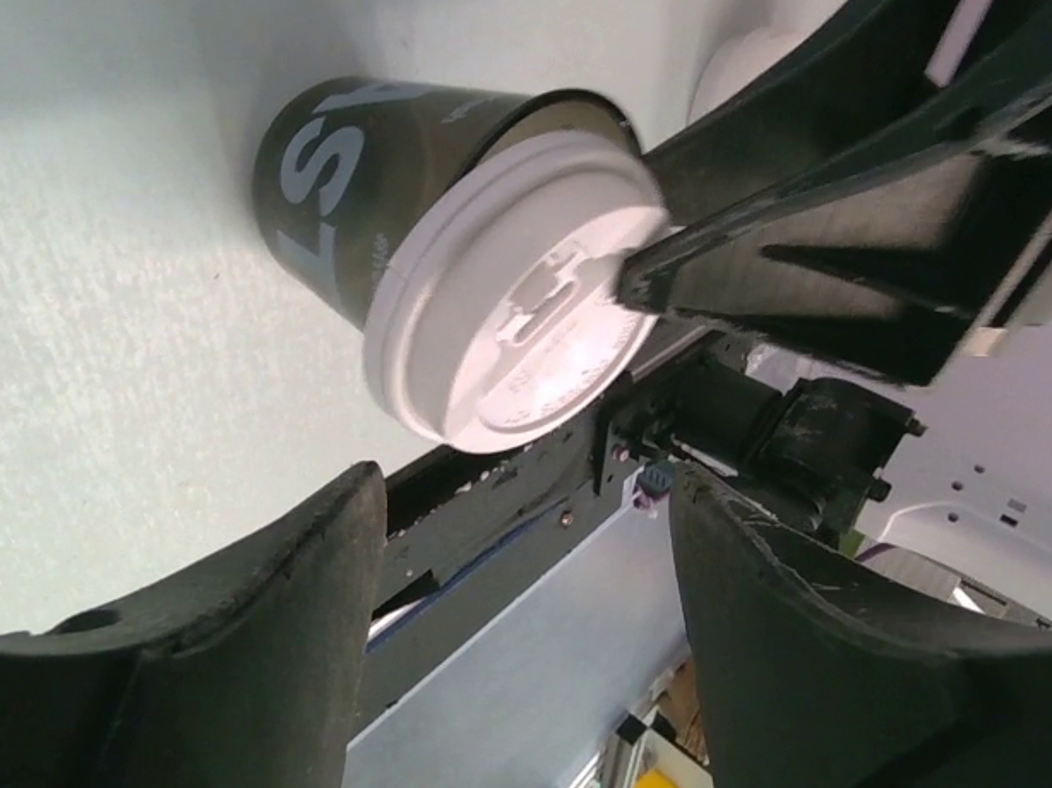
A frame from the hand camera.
Input: how wide the white lid at <501, 338> is?
a) 3.8 centimeters
b) 8.3 centimeters
Output: b) 8.3 centimeters
Input: Let me know the depth of the white lid at <501, 338>.
a) 11.1 centimeters
b) 15.6 centimeters
Output: b) 15.6 centimeters
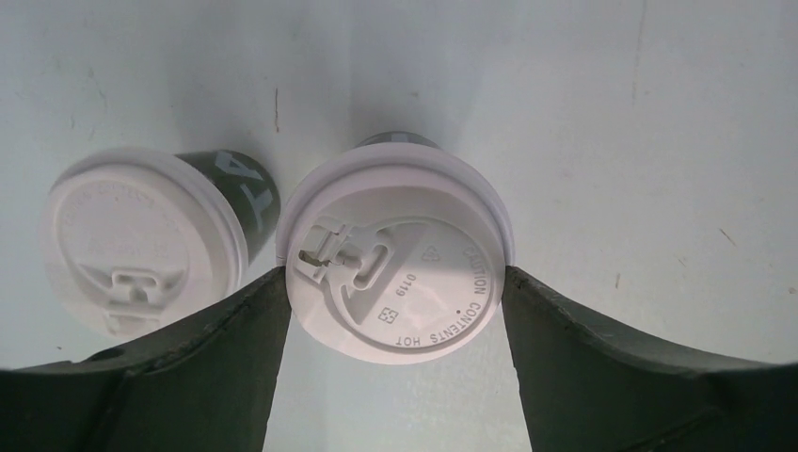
Input: Let me know the depth of the white lid at <394, 239>.
a) 7.0 centimeters
b) 13.8 centimeters
Output: b) 13.8 centimeters
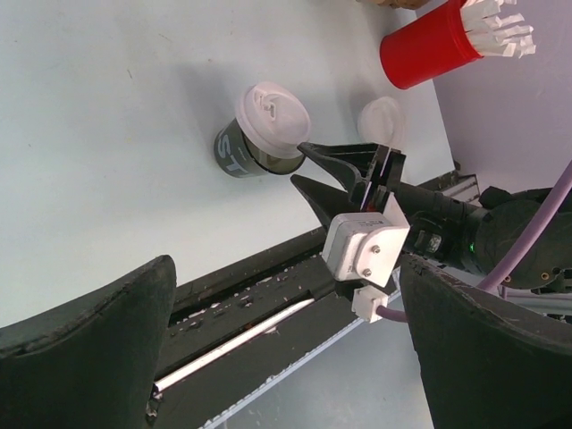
Input: Let me know the depth of the white lid at <271, 113>.
a) 57.3 centimeters
b) 39.3 centimeters
Output: b) 39.3 centimeters
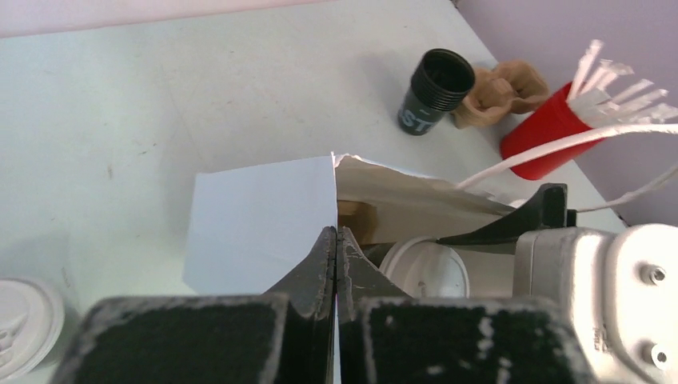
Input: Let me know the depth of the dark cup at <439, 88>.
a) 74.0 centimeters
b) 49.3 centimeters
Output: b) 49.3 centimeters
